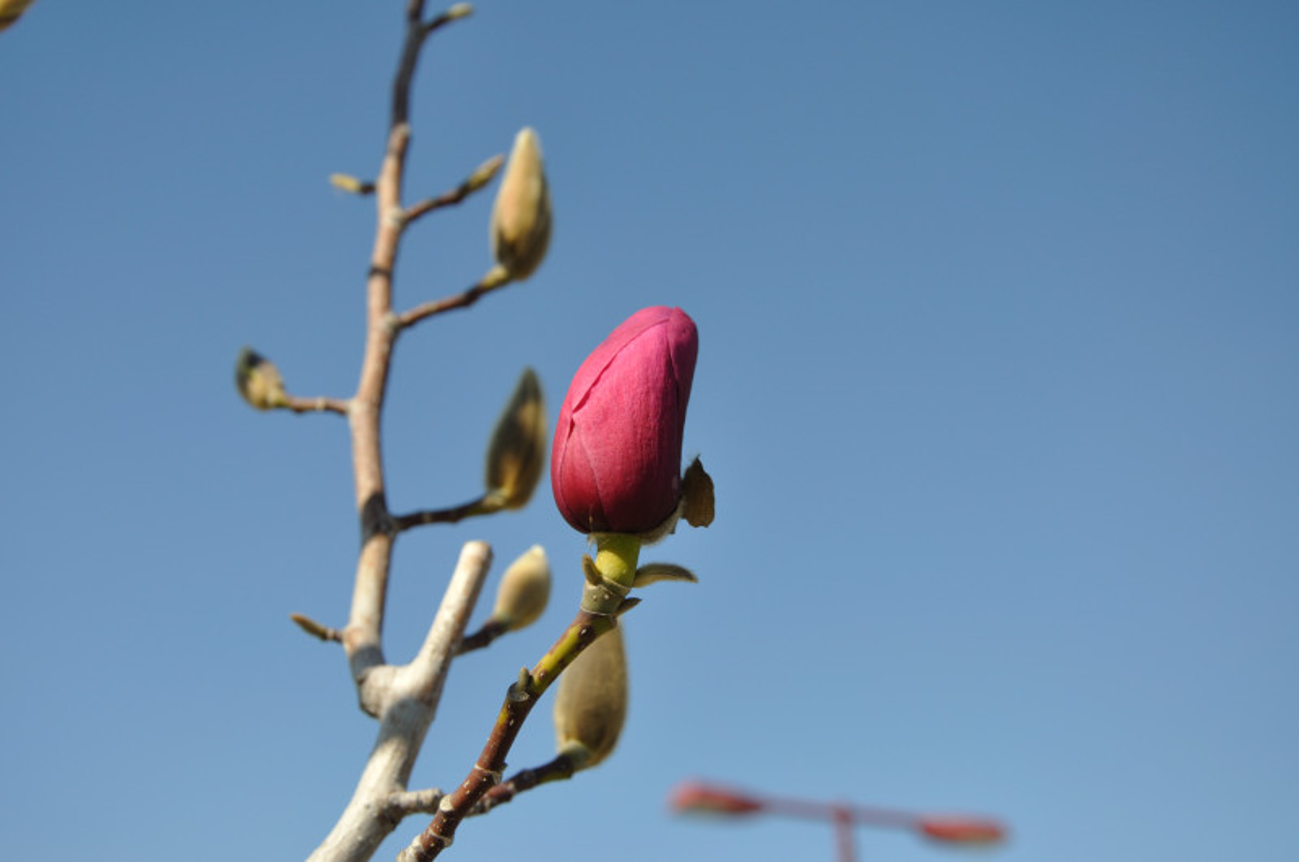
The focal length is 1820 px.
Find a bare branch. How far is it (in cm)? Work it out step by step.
Location: (447, 625)
Endpoints: (418, 697), (484, 543)
Apparent size = √((484 - 418)² + (697 - 543)²) = 168 px
Real size ≈ 3.6 cm
Depth = focal length × real size / apparent size = 1820 × 3.6 / 168 = 39.0 cm
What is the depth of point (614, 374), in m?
0.295
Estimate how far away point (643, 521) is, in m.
0.295
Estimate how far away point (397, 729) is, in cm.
38.3
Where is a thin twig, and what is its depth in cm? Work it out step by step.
Location: (455, 299)
Endpoints: (397, 323), (509, 275)
Apparent size = √((509 - 397)² + (323 - 275)²) = 122 px
Real size ≈ 3.2 cm
Depth = focal length × real size / apparent size = 1820 × 3.2 / 122 = 47.7 cm
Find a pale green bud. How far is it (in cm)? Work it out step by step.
Location: (522, 210)
Endpoints: (517, 280), (528, 129)
Apparent size = √((528 - 517)² + (280 - 129)²) = 151 px
Real size ≈ 3.9 cm
Depth = focal length × real size / apparent size = 1820 × 3.9 / 151 = 47.0 cm
